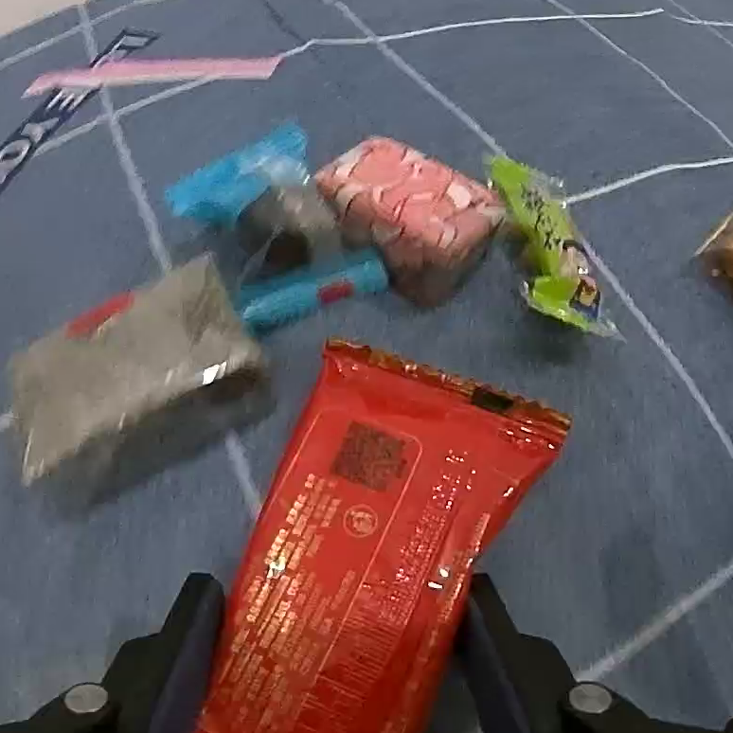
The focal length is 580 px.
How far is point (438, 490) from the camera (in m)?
0.118
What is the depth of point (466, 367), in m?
0.153
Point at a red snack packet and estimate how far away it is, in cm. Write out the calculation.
Pixel: (402, 471)
Edge pixels: (245, 553), (451, 641)
Span in pixels = √((451 − 245)² + (641 − 553)²) = 224 px
Physical span ≈ 4.5 cm
Distance = focal length × physical span / span in pixels = 580 × 4.5 / 224 = 11.7 cm
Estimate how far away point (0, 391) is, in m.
0.156
